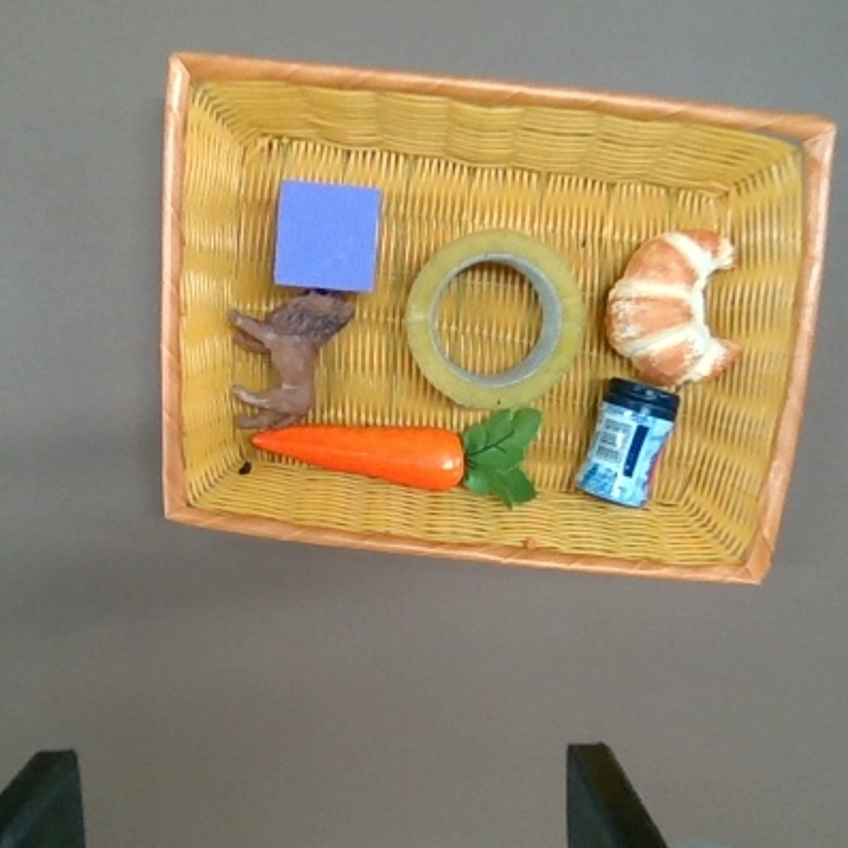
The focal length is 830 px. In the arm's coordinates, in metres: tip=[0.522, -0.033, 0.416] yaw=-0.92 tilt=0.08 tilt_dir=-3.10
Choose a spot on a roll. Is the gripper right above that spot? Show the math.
Roll: at (496, 319)
Going straight down, the gripper lands at: (386, 438)
Error right in the picture ≈ 0.074 m
Error up in the picture ≈ 0.078 m
Picture right, in the arm's axes = (cos(yaw), sin(yaw)) = (cos(-0.92), sin(-0.92)) = (0.606, -0.796)
Picture up, in the arm's axes = (-sin(yaw), cos(yaw)) = (0.796, 0.606)
Move = error right × picture right + error up × picture up = 0.074 × (0.606, -0.796) + 0.078 × (0.796, 0.606) = (0.107, -0.012) m
New position = tip + move = (0.522, -0.033) + (0.107, -0.012) = (0.629, -0.045) m
Length of the move = √(0.107² + (-0.012)²) = 0.108 m
Lined up (within 0.02 m)? 0.108 ≥ 0.02, so no
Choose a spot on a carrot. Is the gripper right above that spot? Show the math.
Carrot: at (389, 451)
Going straight down, the gripper lands at: (386, 438)
Error right in the picture ≈ 0.002 m
Error up in the picture ≈ -0.008 m
Picture right, in the arm's axes = (cos(yaw), sin(yaw)) = (cos(-0.92), sin(-0.92)) = (0.606, -0.796)
Picture up, in the arm's axes = (-sin(yaw), cos(yaw)) = (0.796, 0.606)
Move = error right × picture right + error up × picture up = 0.002 × (0.606, -0.796) + (-0.008) × (0.796, 0.606) = (-0.005, -0.006) m
New position = tip + move = (0.522, -0.033) + (-0.005, -0.006) = (0.517, -0.039) m
Length of the move = √((-0.005)² + (-0.006)²) = 0.008 m
Lined up (within 0.02 m)? 0.008 < 0.02, so yes
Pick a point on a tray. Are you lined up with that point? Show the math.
Tray: at (180, 283)
Going straight down, the gripper lands at: (386, 438)
Error right in the picture ≈ -0.122 m
Error up in the picture ≈ 0.103 m
Picture right, in the arm's axes = (cos(yaw), sin(yaw)) = (cos(-0.92), sin(-0.92)) = (0.606, -0.796)
Picture up, in the arm's axes = (-sin(yaw), cos(yaw)) = (0.796, 0.606)
Move = error right × picture right + error up × picture up = -0.122 × (0.606, -0.796) + 0.103 × (0.796, 0.606) = (0.008, 0.160) m
New position = tip + move = (0.522, -0.033) + (0.008, 0.160) = (0.530, 0.127) m
Length of the move = √(0.008² + 0.160²) = 0.160 m
Lined up (within 0.02 m)? 0.160 ≥ 0.02, so no
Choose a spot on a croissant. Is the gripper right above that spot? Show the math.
Croissant: at (665, 300)
Going straight down, the gripper lands at: (386, 438)
Error right in the picture ≈ 0.176 m
Error up in the picture ≈ 0.090 m
Picture right, in the arm's axes = (cos(yaw), sin(yaw)) = (cos(-0.92), sin(-0.92)) = (0.606, -0.796)
Picture up, in the arm's axes = (-sin(yaw), cos(yaw)) = (0.796, 0.606)
Move = error right × picture right + error up × picture up = 0.176 × (0.606, -0.796) + 0.090 × (0.796, 0.606) = (0.178, -0.086) m
New position = tip + move = (0.522, -0.033) + (0.178, -0.086) = (0.700, -0.119) m
Length of the move = √(0.178² + (-0.086)²) = 0.198 m
Lined up (within 0.02 m)? 0.198 ≥ 0.02, so no
